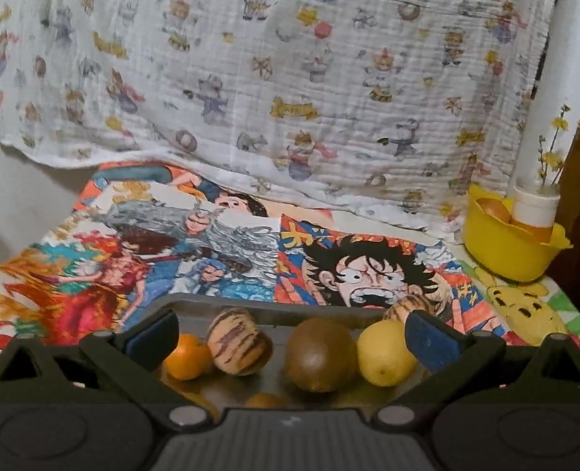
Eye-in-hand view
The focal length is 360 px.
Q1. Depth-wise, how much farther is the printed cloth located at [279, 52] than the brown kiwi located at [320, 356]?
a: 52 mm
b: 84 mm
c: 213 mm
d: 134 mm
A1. c

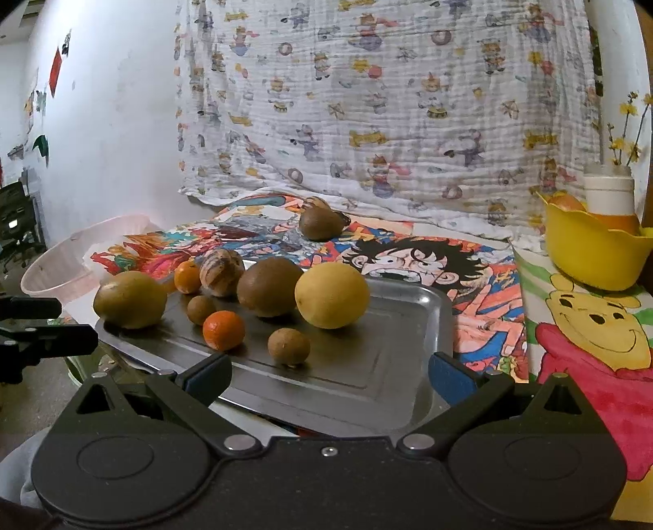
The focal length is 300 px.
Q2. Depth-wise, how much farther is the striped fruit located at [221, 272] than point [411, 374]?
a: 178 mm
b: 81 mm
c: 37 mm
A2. b

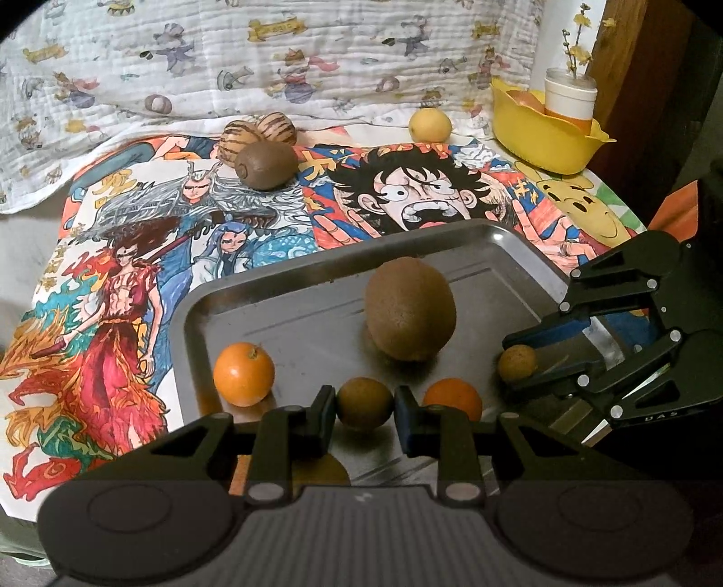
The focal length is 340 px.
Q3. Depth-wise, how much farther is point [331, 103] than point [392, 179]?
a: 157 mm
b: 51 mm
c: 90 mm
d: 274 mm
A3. b

